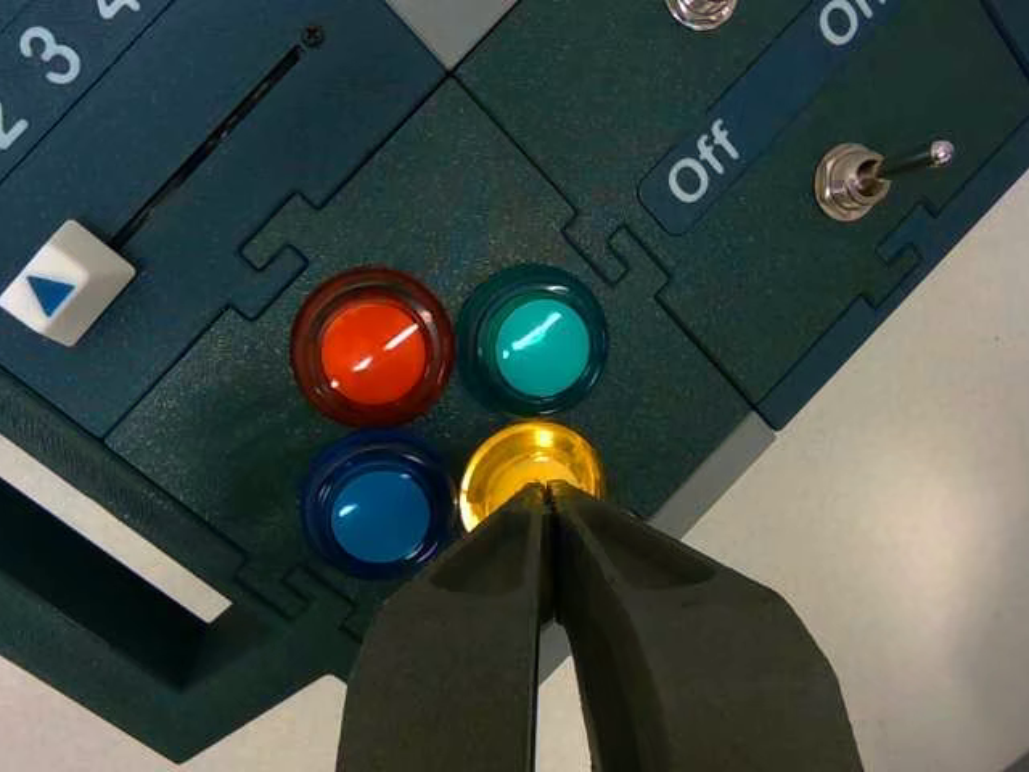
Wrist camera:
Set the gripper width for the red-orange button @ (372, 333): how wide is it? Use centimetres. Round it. 2
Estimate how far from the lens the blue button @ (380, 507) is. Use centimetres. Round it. 14
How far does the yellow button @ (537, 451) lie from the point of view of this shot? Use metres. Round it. 0.15
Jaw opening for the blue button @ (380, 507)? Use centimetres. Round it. 2
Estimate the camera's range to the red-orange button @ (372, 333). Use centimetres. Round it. 13
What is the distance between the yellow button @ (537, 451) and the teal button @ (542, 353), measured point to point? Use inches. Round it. 1
